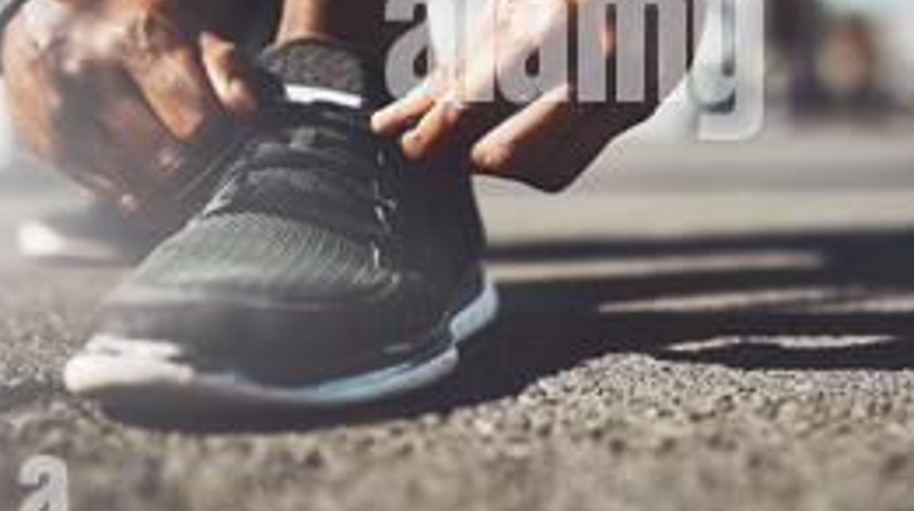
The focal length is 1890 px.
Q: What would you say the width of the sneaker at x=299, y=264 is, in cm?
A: Maybe 10.6 cm.
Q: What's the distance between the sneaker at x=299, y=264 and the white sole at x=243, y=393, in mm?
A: roughly 54 mm
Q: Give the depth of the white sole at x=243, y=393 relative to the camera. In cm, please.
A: It's 64.1 cm away.
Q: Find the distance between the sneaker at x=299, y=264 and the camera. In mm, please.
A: I'd say 672 mm.
